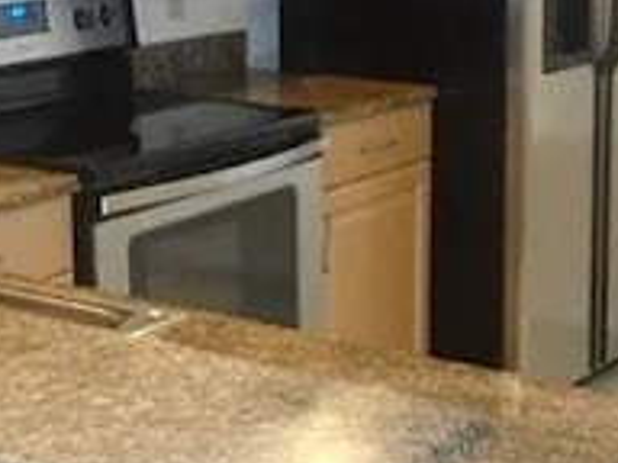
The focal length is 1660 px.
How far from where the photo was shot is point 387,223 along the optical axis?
4122 millimetres

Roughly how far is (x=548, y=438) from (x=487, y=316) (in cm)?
255

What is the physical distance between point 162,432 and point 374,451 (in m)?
0.15

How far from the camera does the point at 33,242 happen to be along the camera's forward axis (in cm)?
310

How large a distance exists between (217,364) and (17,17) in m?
2.58

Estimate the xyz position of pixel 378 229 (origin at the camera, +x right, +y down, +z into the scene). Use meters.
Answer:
(0.17, 0.00, 4.09)

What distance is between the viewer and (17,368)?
4.23 feet

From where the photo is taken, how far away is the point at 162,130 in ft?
11.7

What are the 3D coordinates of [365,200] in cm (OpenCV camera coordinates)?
(14, -7, 402)

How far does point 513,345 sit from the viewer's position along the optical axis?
14.0ft

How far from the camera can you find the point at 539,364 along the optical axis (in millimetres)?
4326

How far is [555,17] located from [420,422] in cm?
312

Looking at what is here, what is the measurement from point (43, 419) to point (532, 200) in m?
3.12

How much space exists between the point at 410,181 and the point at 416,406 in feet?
9.85

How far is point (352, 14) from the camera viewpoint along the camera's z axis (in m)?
4.30

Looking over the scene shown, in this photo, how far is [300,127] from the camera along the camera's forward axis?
3711 millimetres

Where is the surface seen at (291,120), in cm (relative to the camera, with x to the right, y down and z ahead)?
(-4, -25, 369)

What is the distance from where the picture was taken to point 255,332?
6.59 feet
